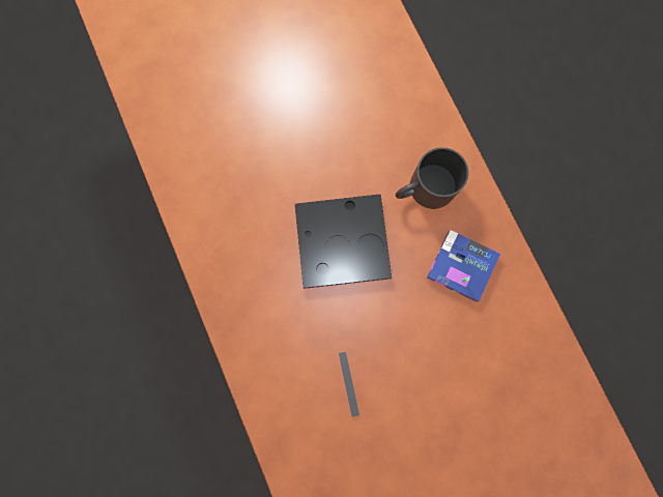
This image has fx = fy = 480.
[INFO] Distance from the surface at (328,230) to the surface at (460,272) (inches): 9.3
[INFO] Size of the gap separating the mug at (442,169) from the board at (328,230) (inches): 1.1
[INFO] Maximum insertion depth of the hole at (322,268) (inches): 0.6
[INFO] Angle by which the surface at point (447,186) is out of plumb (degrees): 90
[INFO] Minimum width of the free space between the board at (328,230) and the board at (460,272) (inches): 2.4
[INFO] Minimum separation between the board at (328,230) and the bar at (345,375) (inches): 4.5
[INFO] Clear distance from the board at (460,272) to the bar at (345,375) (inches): 7.4
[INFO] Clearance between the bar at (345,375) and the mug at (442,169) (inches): 10.8
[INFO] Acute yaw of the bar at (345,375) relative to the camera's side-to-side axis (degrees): 78
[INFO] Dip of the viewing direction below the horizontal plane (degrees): 81
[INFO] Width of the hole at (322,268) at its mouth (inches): 0.8
